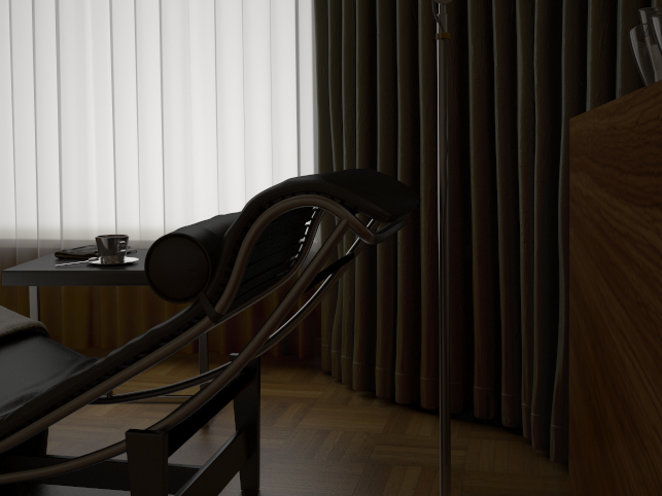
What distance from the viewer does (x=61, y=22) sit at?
3.54 meters

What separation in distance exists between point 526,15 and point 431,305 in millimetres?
926

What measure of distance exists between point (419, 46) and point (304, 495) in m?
1.38

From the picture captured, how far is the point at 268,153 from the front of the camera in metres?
3.47

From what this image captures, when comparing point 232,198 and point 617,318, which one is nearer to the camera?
point 617,318

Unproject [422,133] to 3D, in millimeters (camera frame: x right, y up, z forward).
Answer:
(283, 356, 2811)

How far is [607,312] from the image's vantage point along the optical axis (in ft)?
3.41

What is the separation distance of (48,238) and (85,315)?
350 mm

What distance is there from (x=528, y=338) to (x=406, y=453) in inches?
18.4

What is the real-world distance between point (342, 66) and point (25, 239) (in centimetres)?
154

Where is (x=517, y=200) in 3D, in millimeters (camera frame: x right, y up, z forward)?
(534, 139, 2629)

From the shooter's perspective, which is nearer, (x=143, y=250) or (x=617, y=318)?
(x=617, y=318)

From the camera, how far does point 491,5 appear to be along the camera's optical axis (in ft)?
8.64

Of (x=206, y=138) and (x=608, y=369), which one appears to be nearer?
(x=608, y=369)

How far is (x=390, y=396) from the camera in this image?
303 centimetres

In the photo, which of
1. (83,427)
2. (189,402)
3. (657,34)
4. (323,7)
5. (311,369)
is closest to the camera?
(657,34)

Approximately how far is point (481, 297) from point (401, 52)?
0.80m

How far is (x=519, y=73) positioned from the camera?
251cm

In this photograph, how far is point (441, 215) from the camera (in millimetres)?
2045

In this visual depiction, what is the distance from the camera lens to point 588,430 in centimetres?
134

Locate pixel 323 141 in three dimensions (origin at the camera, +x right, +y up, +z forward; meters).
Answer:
(-0.03, 0.39, 3.29)

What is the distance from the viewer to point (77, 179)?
142 inches

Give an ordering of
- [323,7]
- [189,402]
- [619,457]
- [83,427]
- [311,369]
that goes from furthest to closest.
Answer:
[311,369] → [323,7] → [83,427] → [189,402] → [619,457]
